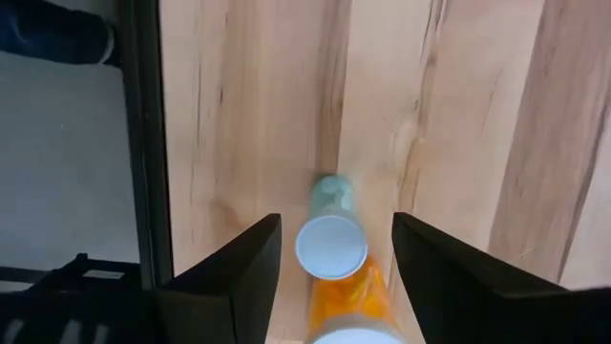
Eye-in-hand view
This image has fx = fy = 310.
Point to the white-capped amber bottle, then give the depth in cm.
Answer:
(334, 263), 12.9 centimetres
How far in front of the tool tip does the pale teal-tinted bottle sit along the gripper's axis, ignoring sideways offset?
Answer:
5.0 centimetres
